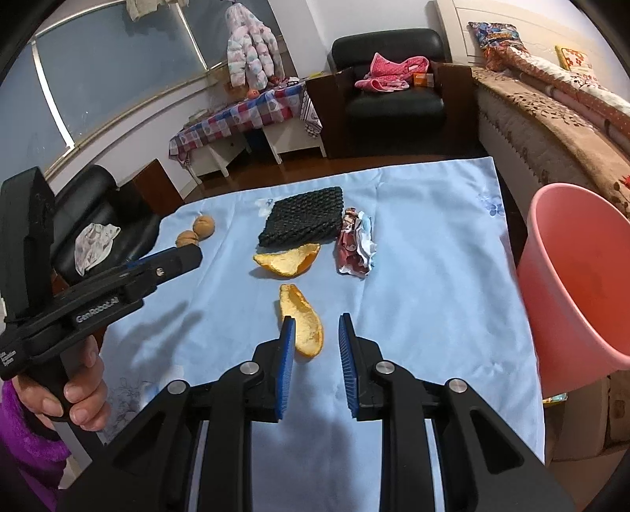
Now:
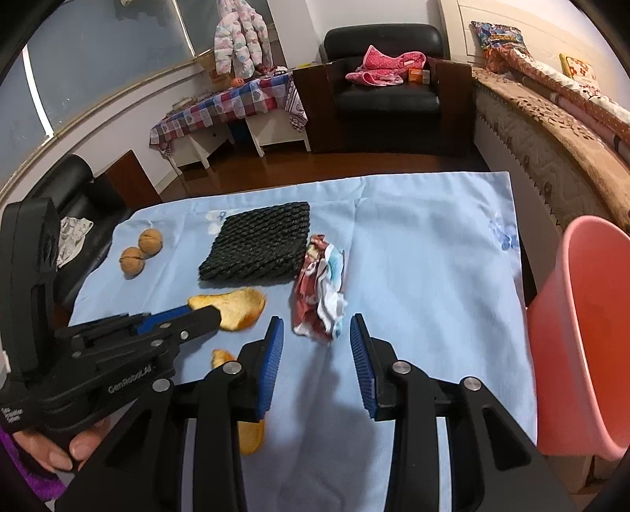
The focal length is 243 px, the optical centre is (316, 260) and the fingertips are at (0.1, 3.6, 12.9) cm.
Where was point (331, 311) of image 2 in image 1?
[366, 250]
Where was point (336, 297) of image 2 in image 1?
[369, 243]
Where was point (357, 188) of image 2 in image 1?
[376, 176]
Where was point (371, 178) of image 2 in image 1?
[386, 168]
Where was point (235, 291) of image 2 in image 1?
[290, 250]
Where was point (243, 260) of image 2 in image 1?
[296, 228]
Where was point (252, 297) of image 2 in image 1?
[304, 252]
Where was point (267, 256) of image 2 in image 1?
[314, 223]
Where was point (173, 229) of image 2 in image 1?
[225, 216]
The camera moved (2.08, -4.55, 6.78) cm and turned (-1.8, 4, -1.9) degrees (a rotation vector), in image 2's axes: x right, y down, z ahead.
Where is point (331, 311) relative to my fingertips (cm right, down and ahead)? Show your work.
Match in image 1: (366, 250)
Lens distortion: small
Corrected for the turn = (366, 250) rotated by (1.8, -4, 1.9) degrees = (349, 244)
Parallax in y = 244 − 311 = -67 px
Pixels from centre = 244 − 260 = -16 px
Depth = (focal length × move down − pixels from centre × move ahead) ÷ parallax = (243 × (-4.55) − (-16) × 6.78) ÷ (-67) = (-1105.65 − (-108.48)) ÷ (-67) = -997.17 ÷ (-67) = 14.9 cm
Right of the camera = (x − centre x) × depth ÷ focal length = (331 − 316) × 14.9 ÷ 243 = 0.9 cm
Down from the camera = (y − centre y) × depth ÷ focal length = (311 − 260) × 14.9 ÷ 243 = 3.1 cm
Offset = (right, down, depth) − fingertips = (0.9, 3.1, 14.9) − (0.1, 3.6, 12.9) = (0.8, -0.5, 2.0) cm
Is that point where the fingertips would close? no
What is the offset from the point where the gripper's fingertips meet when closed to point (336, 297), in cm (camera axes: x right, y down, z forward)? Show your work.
Match in image 1: (369, 243)
Lens distortion: small
Corrected for the turn = (369, 243) rotated by (1.8, -4, 1.9) degrees = (352, 237)
Parallax in y = 237 − 297 = -60 px
Pixels from centre = 237 − 260 = -23 px
Depth = (focal length × move down − pixels from centre × move ahead) ÷ parallax = (243 × (-4.55) − (-23) × 6.78) ÷ (-60) = (-1105.65 − (-155.94)) ÷ (-60) = -949.71 ÷ (-60) = 15.8 cm
Right of the camera = (x − centre x) × depth ÷ focal length = (336 − 316) × 15.8 ÷ 243 = 1.3 cm
Down from the camera = (y − centre y) × depth ÷ focal length = (297 − 260) × 15.8 ÷ 243 = 2.4 cm
Offset = (right, down, depth) − fingertips = (1.3, 2.4, 15.8) − (0.1, 3.6, 12.9) = (1.2, -1.2, 2.9) cm
Is that point where the fingertips would close? no
